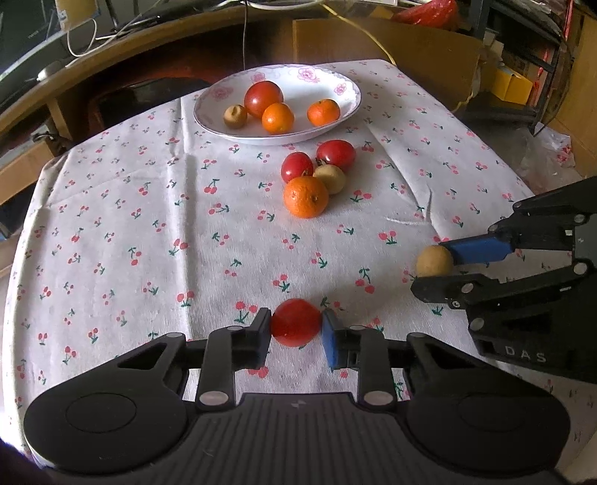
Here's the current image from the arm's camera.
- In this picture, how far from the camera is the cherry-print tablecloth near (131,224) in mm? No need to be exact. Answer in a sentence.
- The depth is 217 mm.
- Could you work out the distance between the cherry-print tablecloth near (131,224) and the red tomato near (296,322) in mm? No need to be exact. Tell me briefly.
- Roughly 178 mm.
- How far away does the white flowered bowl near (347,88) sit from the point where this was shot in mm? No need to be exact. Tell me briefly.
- 277 mm, roughly.
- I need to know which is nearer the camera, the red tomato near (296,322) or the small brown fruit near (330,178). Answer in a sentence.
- The red tomato is nearer.
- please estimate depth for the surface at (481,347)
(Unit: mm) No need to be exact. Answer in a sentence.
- I'd estimate 100 mm.
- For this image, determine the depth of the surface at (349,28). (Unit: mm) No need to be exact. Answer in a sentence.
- I'd estimate 334 mm.
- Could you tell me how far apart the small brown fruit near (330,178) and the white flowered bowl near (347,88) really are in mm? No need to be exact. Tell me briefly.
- Somewhere around 151 mm.
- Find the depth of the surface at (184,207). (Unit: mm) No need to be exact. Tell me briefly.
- 221 mm, roughly.
